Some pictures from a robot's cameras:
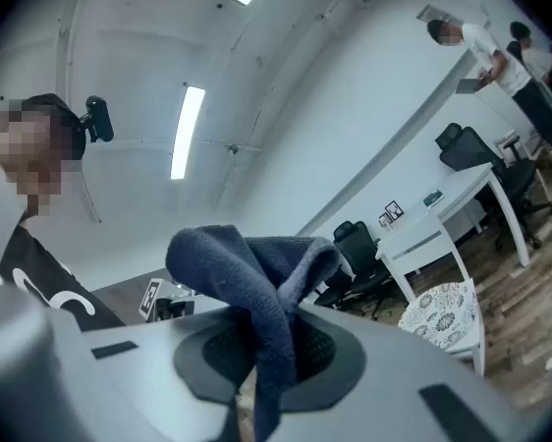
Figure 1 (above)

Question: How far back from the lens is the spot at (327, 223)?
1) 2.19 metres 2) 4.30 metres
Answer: 1) 2.19 metres

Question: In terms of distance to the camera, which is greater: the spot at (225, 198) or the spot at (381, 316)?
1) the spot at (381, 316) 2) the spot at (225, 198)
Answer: 2) the spot at (225, 198)

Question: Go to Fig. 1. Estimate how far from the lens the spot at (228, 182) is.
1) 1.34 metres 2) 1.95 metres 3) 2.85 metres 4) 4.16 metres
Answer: 3) 2.85 metres

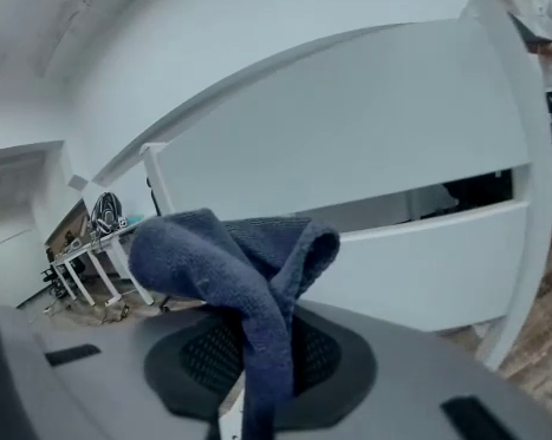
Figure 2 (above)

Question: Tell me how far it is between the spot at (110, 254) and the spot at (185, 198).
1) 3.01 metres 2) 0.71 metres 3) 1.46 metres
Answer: 1) 3.01 metres

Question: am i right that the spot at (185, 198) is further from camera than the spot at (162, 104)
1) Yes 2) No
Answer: 2) No

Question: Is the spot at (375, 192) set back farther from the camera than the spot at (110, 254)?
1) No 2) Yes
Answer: 1) No

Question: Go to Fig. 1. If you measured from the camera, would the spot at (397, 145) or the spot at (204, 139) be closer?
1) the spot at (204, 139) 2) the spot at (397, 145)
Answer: 2) the spot at (397, 145)

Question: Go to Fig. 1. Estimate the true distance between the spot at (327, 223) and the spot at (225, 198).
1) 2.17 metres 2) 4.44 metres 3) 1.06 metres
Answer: 1) 2.17 metres

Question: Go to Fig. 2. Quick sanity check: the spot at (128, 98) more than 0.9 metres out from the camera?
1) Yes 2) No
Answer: 1) Yes

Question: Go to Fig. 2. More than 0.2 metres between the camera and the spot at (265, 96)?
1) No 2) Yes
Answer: 1) No

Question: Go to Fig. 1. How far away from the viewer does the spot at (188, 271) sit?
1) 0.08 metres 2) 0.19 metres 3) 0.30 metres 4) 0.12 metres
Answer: 1) 0.08 metres

